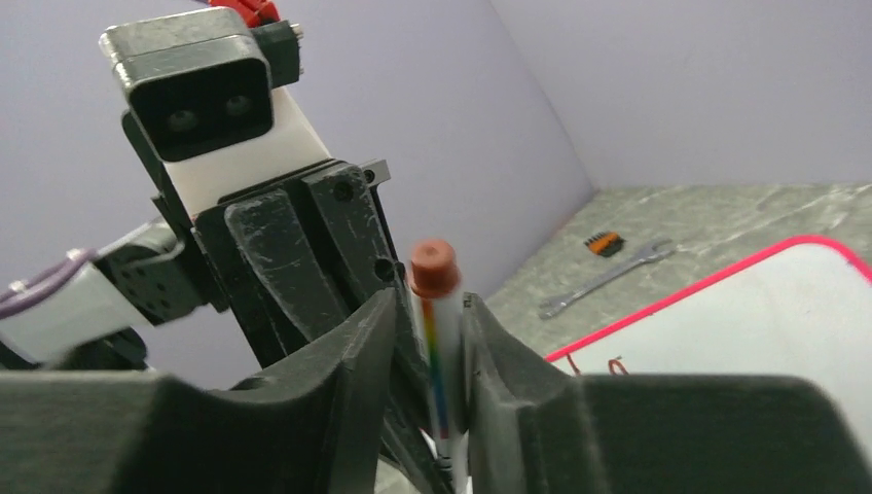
1. Do you need to move left to be aligned with the whiteboard seen at (773, 319)?
No
2. how far do I still have to push forward to be even with the whiteboard seen at (773, 319)
Measure in inches. Leave out the unit.
2.7
